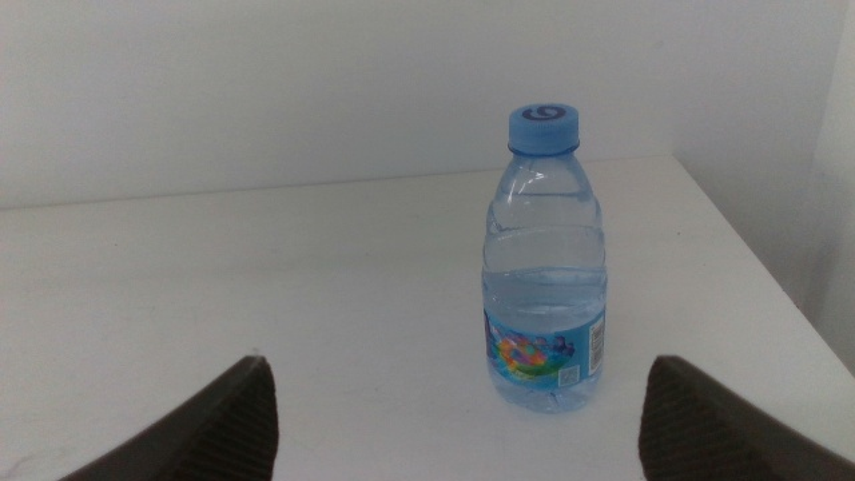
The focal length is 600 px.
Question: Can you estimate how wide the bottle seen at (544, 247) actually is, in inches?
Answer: Measured across, the bottle seen at (544, 247) comes to 2.3 inches.

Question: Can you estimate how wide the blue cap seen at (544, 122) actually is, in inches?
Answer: Measured across, the blue cap seen at (544, 122) comes to 1.1 inches.

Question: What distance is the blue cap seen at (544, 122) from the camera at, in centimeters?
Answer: The distance between the lens and the blue cap seen at (544, 122) is 25.3 centimeters.

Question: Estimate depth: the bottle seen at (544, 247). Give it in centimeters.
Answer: The bottle seen at (544, 247) appears at a camera distance of 28.2 centimeters.

